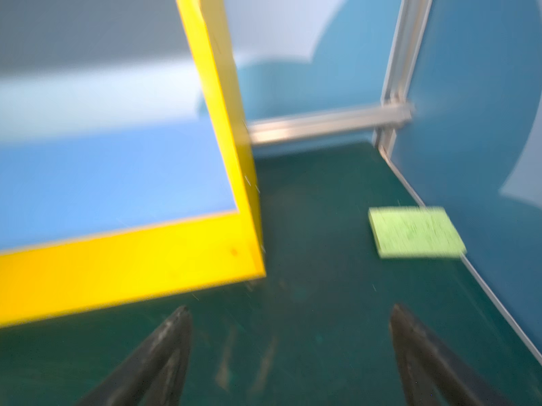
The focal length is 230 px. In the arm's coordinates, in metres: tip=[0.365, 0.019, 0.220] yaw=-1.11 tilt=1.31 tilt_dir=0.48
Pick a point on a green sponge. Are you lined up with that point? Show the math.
Green sponge: at (414, 231)
Going straight down, the gripper lands at: (299, 403)
Error right in the image ≈ 0.185 m
Error up in the image ≈ 0.179 m
Image right, in the arm's axes = (cos(yaw), sin(yaw)) = (cos(-1.11), sin(-1.11)) = (0.445, -0.896)
Image up, in the arm's axes = (-sin(yaw), cos(yaw)) = (0.896, 0.445)
Move = error right × image right + error up × image up = 0.185 × (0.445, -0.896) + 0.179 × (0.896, 0.445) = (0.243, -0.086) m
Goal = tip + move = (0.365, 0.019) + (0.243, -0.086) = (0.608, -0.067) m
Distance to move = √(0.243² + (-0.086)²) = 0.258 m
Lined up (within 0.02 m)? 0.258 ≥ 0.02, so no
